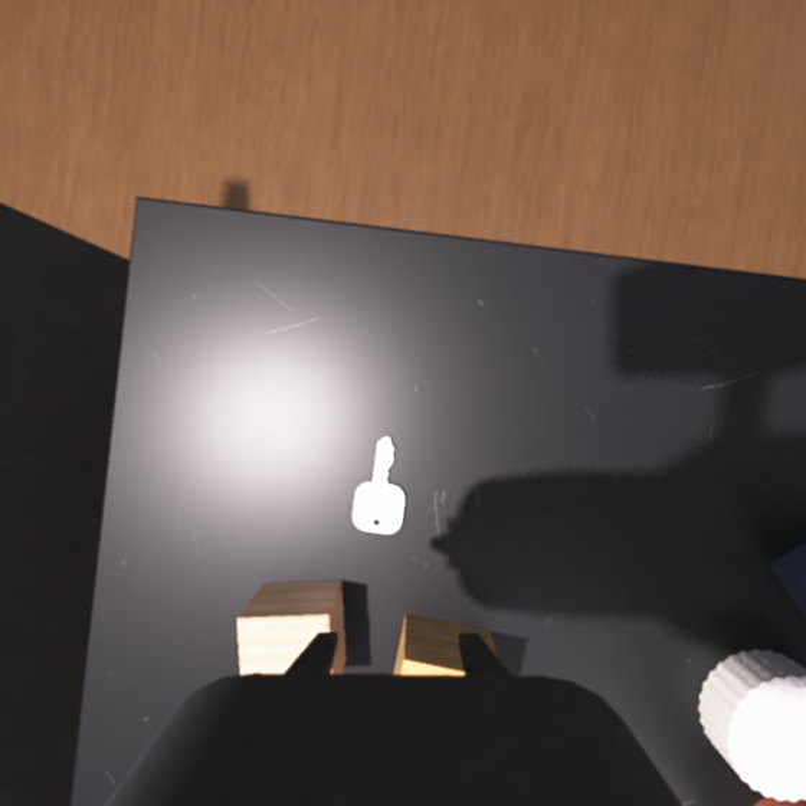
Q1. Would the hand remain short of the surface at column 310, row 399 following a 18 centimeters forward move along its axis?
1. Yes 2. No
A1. 2. No

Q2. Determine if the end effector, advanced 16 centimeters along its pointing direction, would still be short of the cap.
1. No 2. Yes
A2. 1. No

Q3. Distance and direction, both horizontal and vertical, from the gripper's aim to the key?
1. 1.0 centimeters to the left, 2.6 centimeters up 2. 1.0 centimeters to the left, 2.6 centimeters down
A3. 1. 1.0 centimeters to the left, 2.6 centimeters up

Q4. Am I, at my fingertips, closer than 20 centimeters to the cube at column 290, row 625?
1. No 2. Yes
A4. 2. Yes

